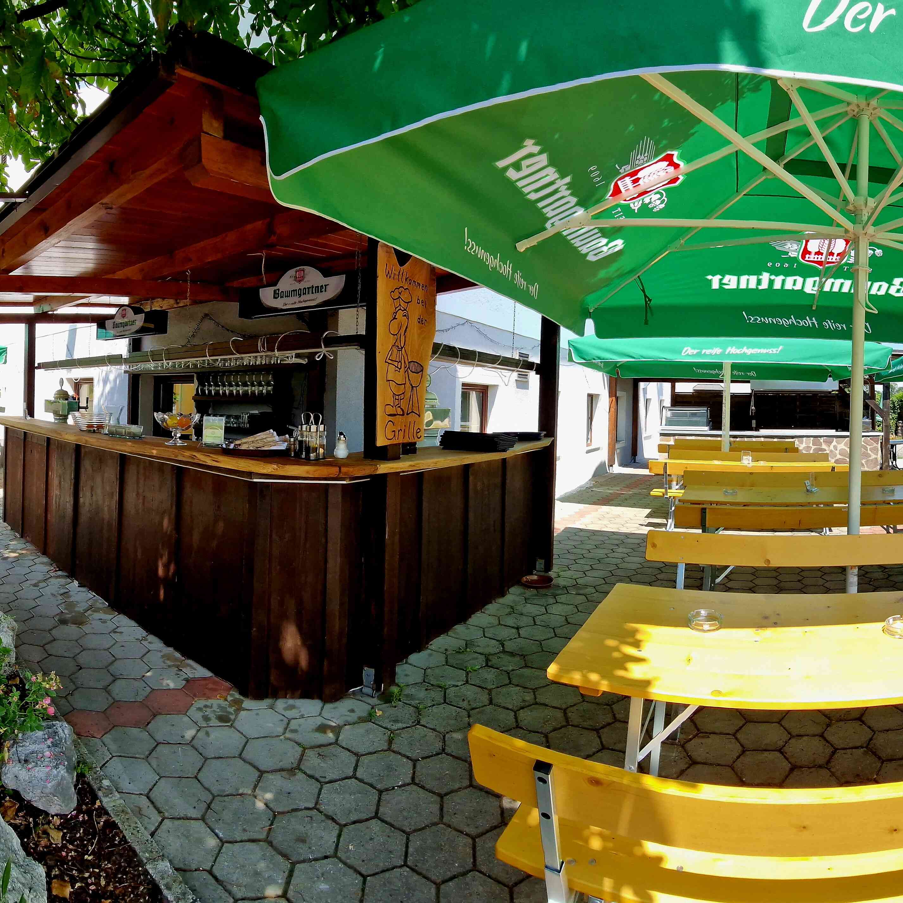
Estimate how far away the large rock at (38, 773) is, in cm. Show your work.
Opposite edges: (51, 720), (51, 813)
True size ~ 33.0 cm
Apparent size = 813 - 720 = 93 px
Focal length ~ 720 px
Depth = focal length * true size / apparent size = 720 * 33.0 / 93 = 255.5 cm
